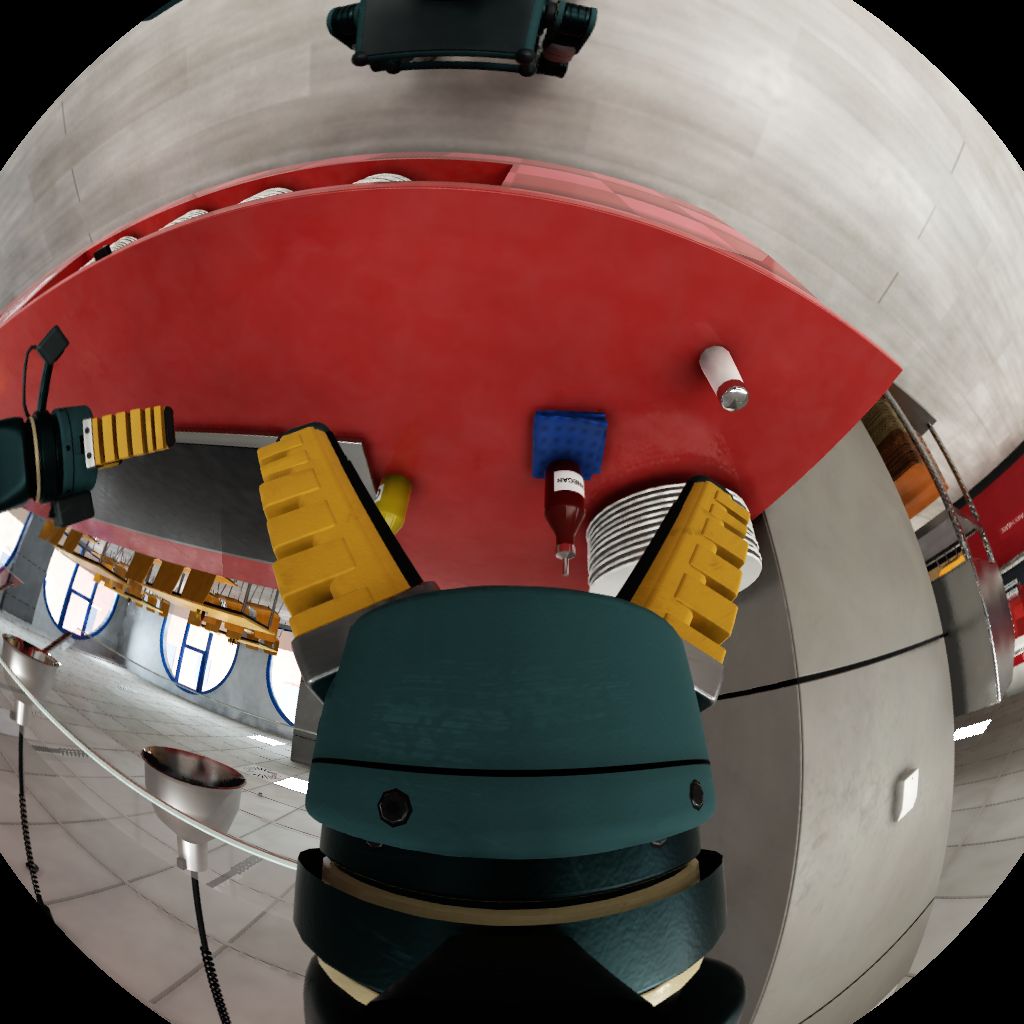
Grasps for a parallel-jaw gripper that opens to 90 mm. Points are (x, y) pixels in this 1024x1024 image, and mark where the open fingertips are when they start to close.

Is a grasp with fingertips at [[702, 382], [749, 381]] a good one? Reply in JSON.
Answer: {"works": true}

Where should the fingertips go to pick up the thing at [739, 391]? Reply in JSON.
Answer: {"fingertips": [[704, 391], [748, 369]]}

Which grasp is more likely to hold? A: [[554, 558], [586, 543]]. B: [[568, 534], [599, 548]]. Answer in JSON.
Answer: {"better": "A", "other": "misses"}

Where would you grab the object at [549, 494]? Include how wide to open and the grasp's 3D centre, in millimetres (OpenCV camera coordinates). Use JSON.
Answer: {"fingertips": [[550, 542], [580, 555]], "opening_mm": 52, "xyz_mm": [64, 44, 430]}

